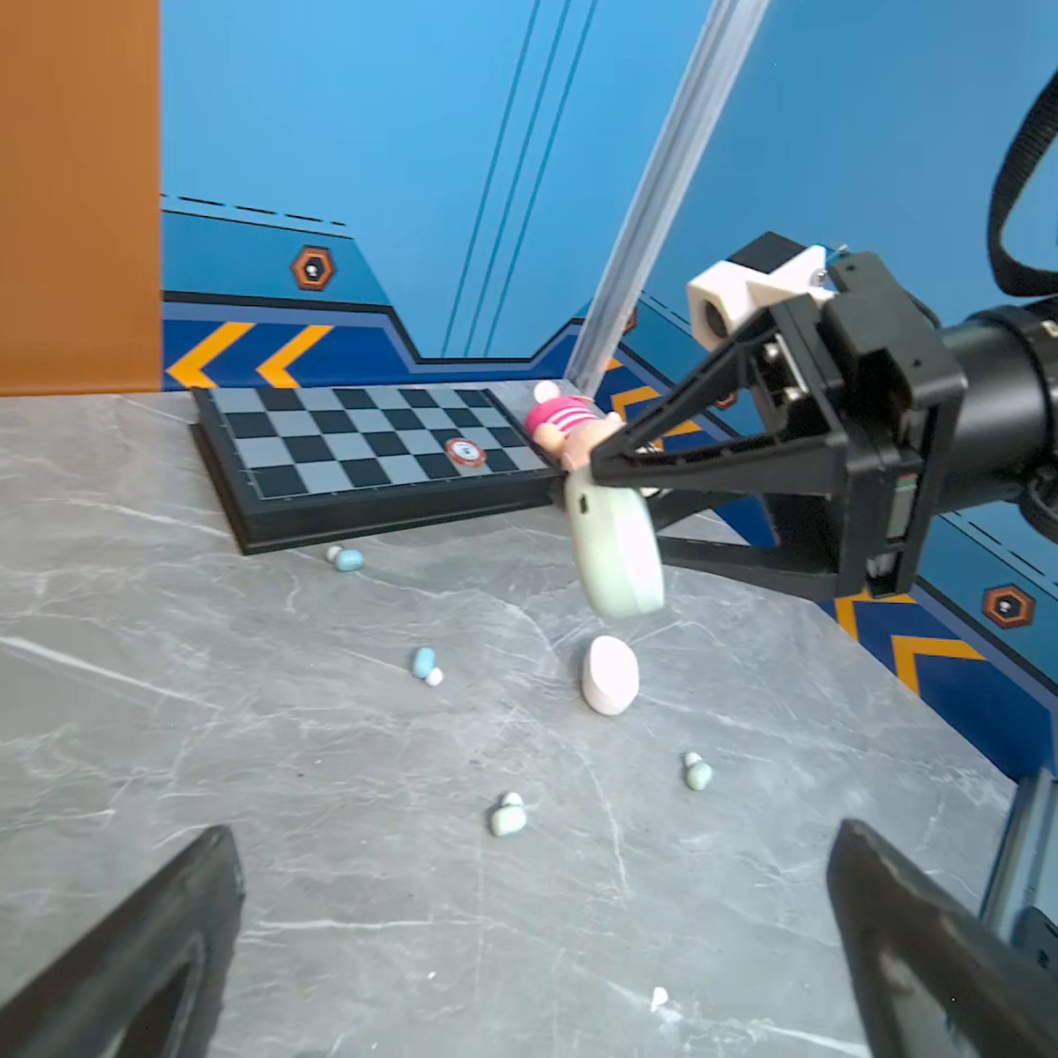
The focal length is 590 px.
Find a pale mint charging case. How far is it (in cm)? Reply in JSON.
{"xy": [613, 549], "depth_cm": 19.6}
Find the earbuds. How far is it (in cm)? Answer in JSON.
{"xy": [507, 816], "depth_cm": 35.5}
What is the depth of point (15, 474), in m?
0.419
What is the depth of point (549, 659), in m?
0.478
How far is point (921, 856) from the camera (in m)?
0.471
